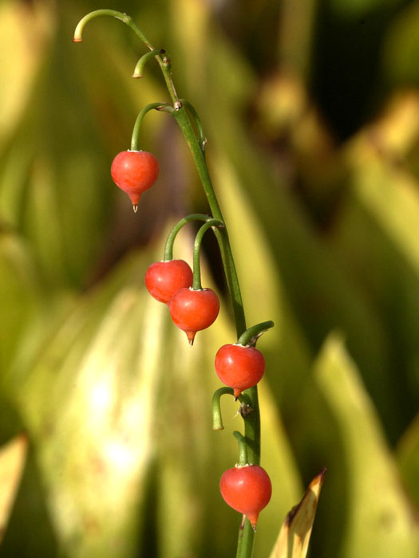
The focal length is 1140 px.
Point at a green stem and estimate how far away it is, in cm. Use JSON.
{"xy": [216, 215], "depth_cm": 18.9}
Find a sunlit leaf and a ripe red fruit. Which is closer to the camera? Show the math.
Sunlit leaf: at (364, 463), depth ≈ 28.0 cm
Ripe red fruit: at (247, 490), depth ≈ 18.8 cm
Comparison: 18.8 < 28.0
Closer to the camera: ripe red fruit
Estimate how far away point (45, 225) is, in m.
0.361
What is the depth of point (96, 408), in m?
0.264
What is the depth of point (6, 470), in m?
0.253
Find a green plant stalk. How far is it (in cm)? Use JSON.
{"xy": [176, 230], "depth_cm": 18.4}
